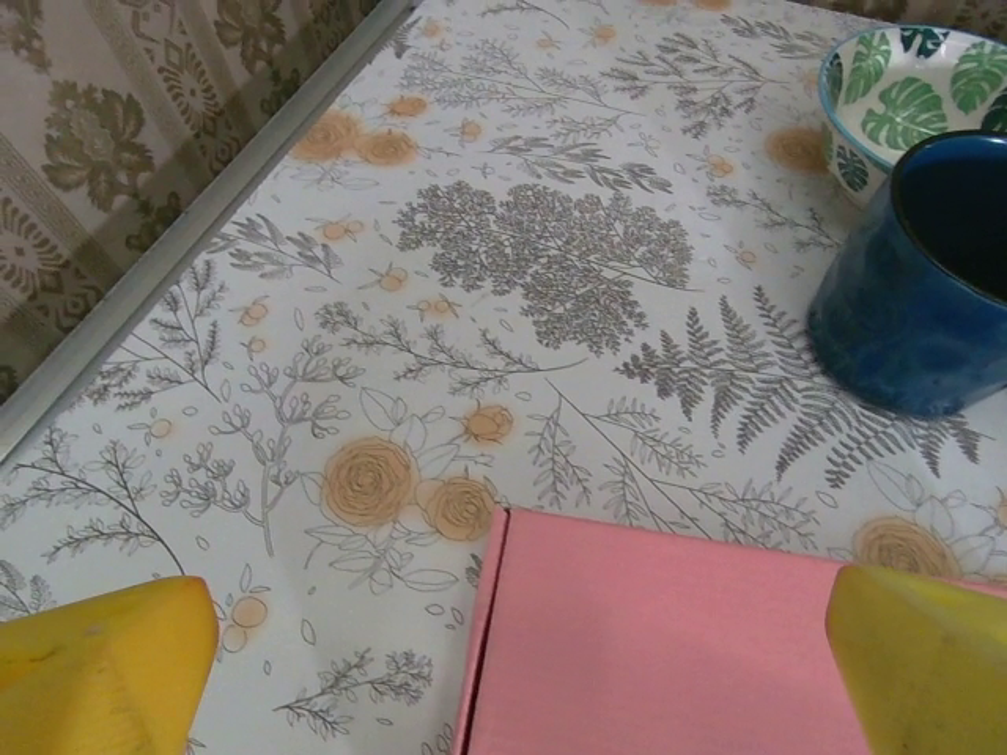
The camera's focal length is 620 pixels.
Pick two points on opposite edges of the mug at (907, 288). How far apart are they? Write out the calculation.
True size ≈ 10.7 cm
Opposite edges: (907, 153), (907, 414)
Apparent size = 414 - 153 = 261 px
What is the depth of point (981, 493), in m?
0.252
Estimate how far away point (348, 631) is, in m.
0.228
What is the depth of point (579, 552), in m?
0.216
